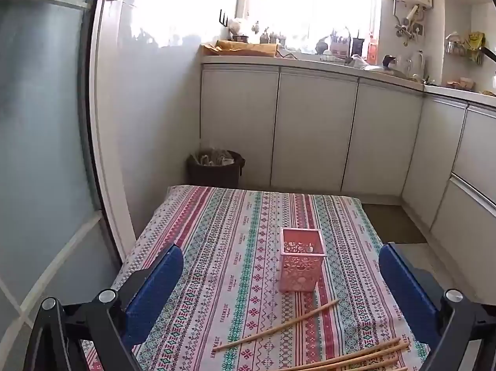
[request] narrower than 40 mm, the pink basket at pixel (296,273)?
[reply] no
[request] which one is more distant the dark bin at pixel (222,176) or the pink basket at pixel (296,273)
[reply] The dark bin.
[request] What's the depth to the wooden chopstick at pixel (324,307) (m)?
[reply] Approximately 0.372 m.
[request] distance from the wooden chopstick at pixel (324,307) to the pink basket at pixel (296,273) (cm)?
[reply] Around 8.0 cm.
